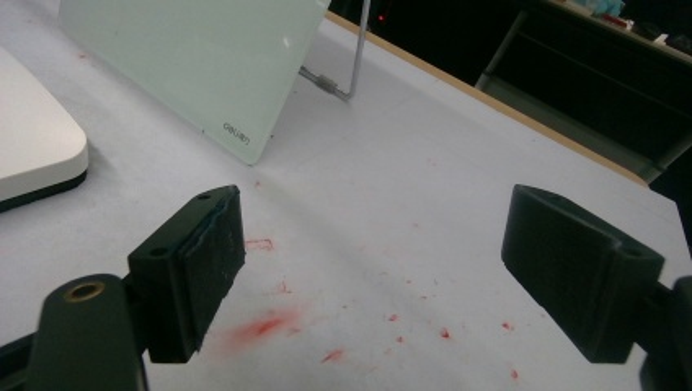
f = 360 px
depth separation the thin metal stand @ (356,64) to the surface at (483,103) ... 12.8 cm
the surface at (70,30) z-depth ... 27.2 cm
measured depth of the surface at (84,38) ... 26.7 cm
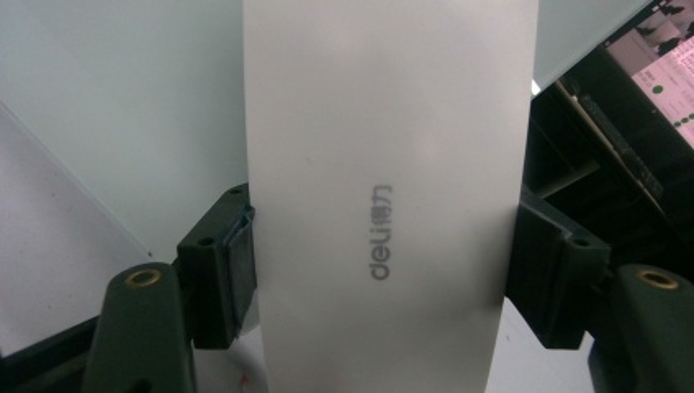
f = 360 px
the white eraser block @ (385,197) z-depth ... 8.5 cm
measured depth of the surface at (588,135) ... 103.9 cm
